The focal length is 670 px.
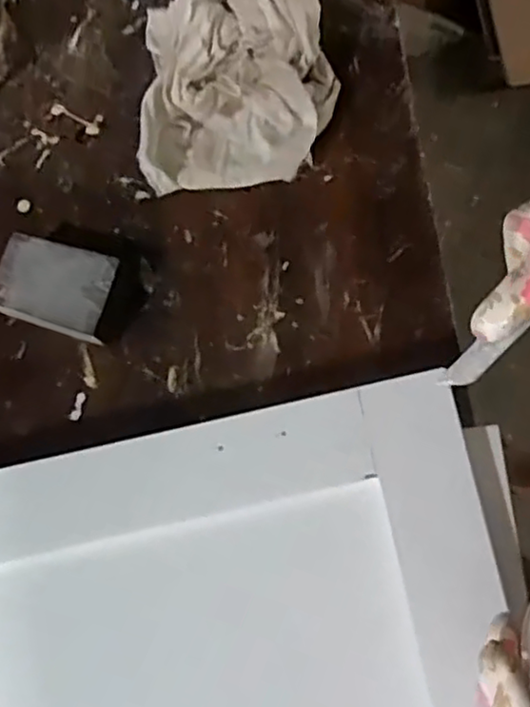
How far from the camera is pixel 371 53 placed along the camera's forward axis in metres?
0.455

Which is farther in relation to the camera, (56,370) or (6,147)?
(6,147)

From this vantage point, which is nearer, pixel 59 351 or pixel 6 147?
pixel 59 351

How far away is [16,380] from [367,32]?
0.317m

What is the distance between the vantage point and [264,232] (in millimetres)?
424

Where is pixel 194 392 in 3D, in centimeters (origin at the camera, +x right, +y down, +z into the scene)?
(-3.8, 2.4, 40.0)

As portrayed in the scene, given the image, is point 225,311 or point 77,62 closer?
point 225,311

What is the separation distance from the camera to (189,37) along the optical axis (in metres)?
0.415

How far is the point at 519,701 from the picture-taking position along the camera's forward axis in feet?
0.651

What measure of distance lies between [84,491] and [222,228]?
0.182 m

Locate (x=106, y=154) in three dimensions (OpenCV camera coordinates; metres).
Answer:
(-0.097, -0.124, 0.458)

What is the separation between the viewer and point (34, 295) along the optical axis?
0.411 m

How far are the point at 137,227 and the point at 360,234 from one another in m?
0.138

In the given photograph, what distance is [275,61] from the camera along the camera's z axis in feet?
1.345

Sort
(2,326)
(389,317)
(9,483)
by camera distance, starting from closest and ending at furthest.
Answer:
(9,483)
(389,317)
(2,326)

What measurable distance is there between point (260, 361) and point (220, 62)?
17.5cm

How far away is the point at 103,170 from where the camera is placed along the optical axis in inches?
17.91

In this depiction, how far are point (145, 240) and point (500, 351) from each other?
0.242m

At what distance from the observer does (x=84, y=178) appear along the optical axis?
1.495 ft

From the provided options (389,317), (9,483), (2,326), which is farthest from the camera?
(2,326)

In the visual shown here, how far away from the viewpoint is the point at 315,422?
325 millimetres

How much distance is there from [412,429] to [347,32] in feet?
0.943

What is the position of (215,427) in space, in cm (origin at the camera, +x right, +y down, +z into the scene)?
(-2.2, 3.7, 33.3)
